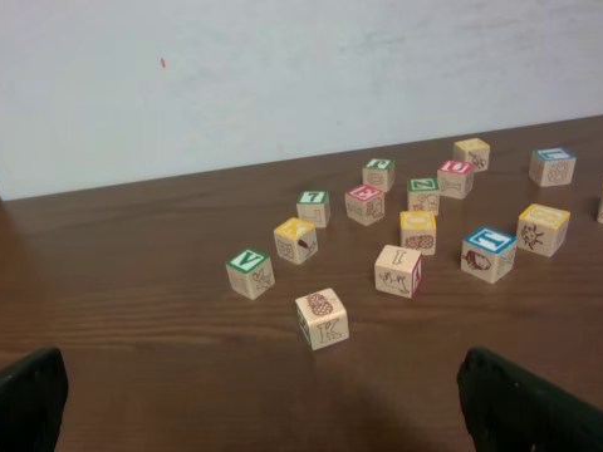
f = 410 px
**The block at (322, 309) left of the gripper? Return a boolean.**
false

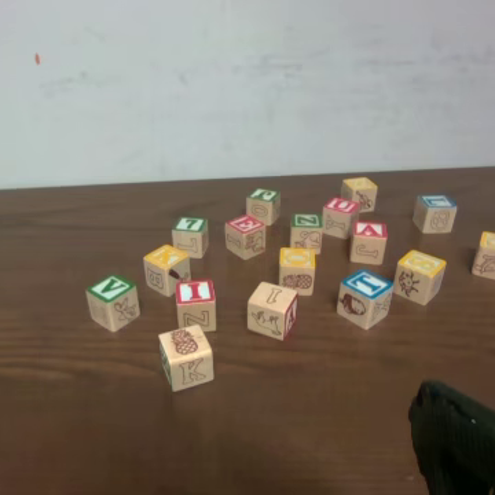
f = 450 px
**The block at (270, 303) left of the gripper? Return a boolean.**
false

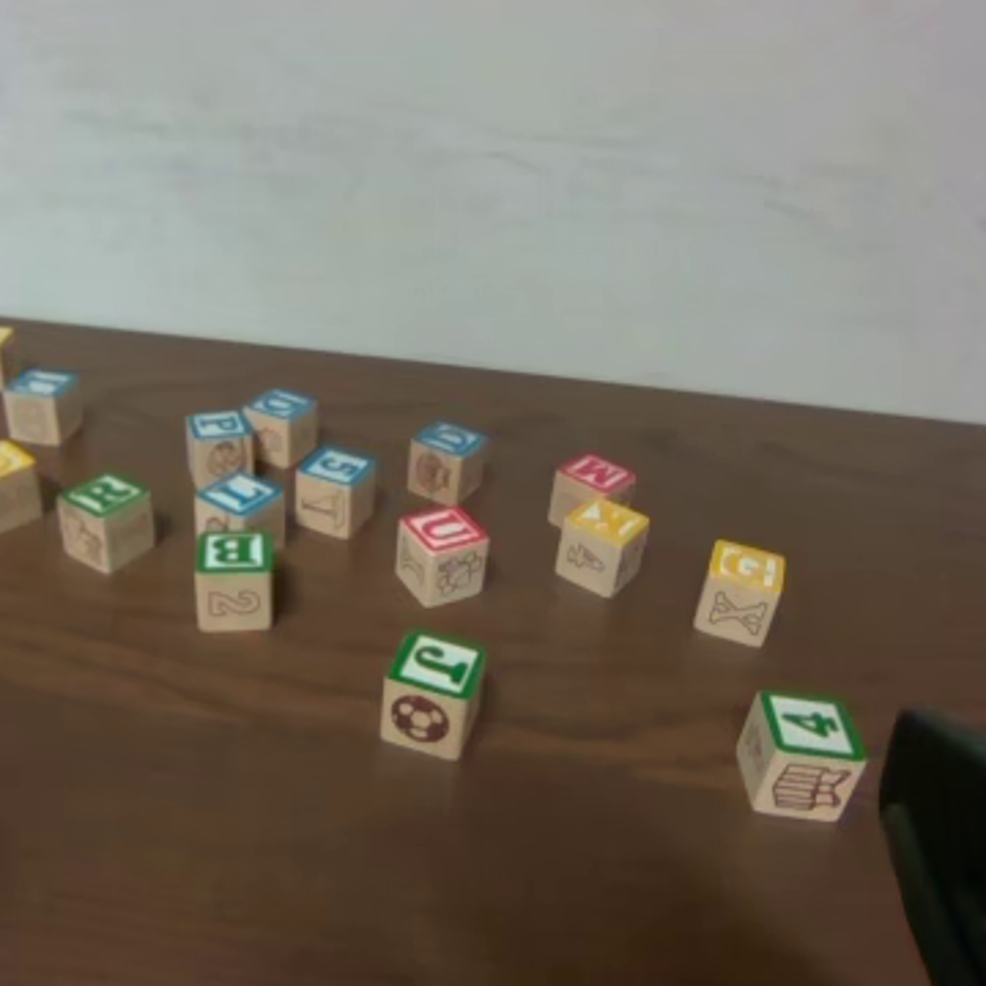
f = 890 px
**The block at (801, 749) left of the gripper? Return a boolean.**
false

